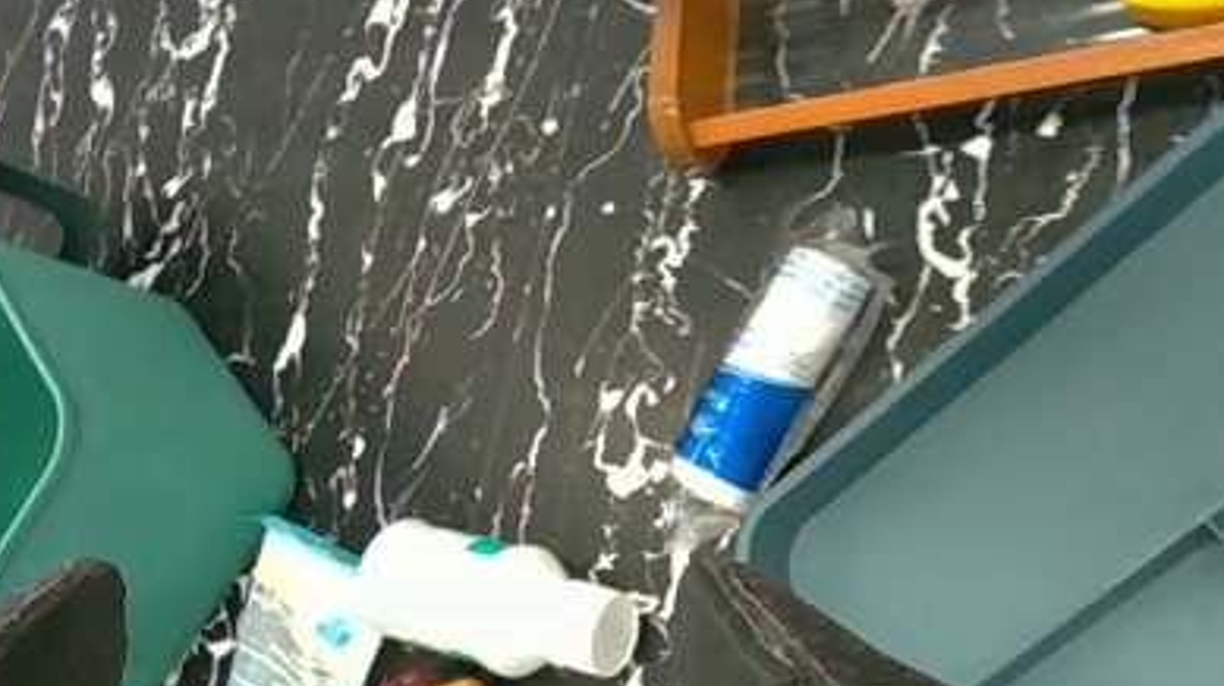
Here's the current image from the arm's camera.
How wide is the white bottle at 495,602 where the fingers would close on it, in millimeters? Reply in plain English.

A grasp on the white bottle at 495,602 requires a jaw opening of about 43 mm.

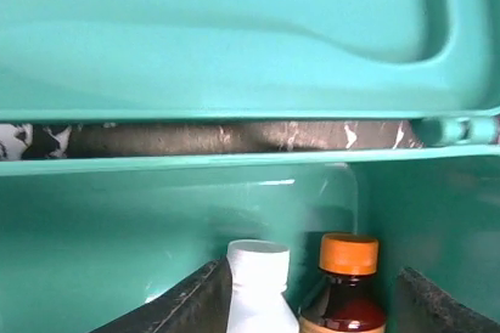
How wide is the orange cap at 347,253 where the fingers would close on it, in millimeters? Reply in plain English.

A grasp on the orange cap at 347,253 requires a jaw opening of about 19 mm.

